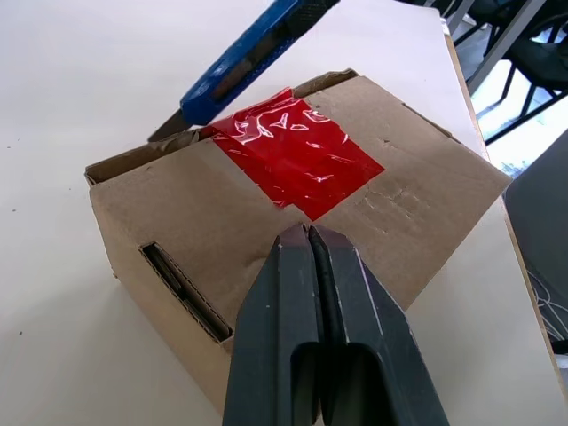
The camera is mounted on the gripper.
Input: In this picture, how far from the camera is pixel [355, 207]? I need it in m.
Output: It's about 0.119 m away.
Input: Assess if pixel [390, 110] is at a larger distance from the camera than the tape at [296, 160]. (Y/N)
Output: Y.
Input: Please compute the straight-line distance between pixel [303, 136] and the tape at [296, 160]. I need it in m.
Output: Roughly 0.015 m in a straight line.
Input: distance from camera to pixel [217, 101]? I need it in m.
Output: Depth: 0.123 m.
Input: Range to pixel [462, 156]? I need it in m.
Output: That's 0.150 m.
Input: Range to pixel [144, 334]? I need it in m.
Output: Depth: 0.127 m.
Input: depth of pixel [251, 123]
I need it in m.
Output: About 0.136 m.
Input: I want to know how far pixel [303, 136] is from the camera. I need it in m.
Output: It's about 0.137 m away.
